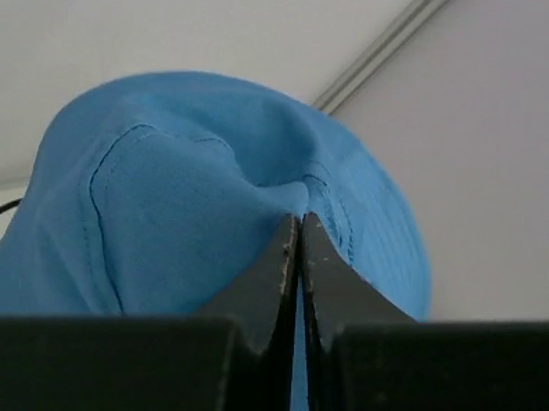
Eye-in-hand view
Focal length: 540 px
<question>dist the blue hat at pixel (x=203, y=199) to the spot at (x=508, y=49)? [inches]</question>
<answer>Going straight from the blue hat at pixel (x=203, y=199) to the spot at (x=508, y=49) covers 26.1 in.</answer>
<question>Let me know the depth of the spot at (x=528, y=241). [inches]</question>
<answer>In this image, the depth of the spot at (x=528, y=241) is roughly 28.8 in.</answer>
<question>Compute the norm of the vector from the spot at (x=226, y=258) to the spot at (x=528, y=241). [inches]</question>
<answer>The real-world distance between the spot at (x=226, y=258) and the spot at (x=528, y=241) is approximately 27.1 in.</answer>
